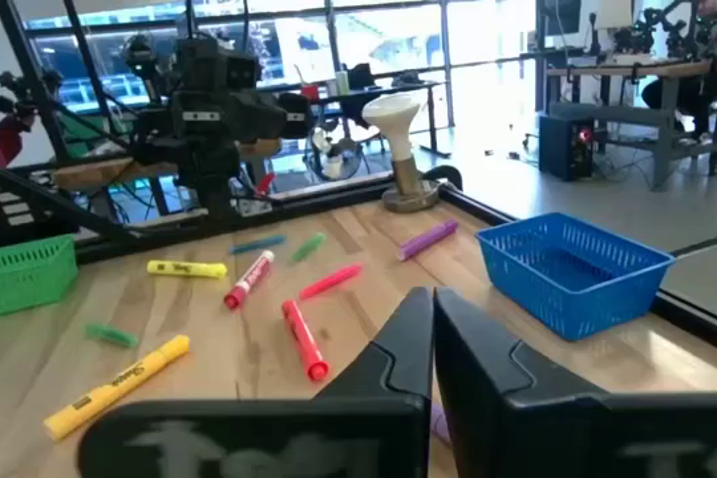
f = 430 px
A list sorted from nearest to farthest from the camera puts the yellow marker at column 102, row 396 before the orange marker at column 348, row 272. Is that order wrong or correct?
correct
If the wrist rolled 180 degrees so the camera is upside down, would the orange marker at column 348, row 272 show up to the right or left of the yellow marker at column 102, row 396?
left
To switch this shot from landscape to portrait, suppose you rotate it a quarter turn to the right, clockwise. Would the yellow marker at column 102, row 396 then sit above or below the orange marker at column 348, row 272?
above
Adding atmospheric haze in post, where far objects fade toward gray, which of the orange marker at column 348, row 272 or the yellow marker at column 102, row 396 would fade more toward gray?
the orange marker
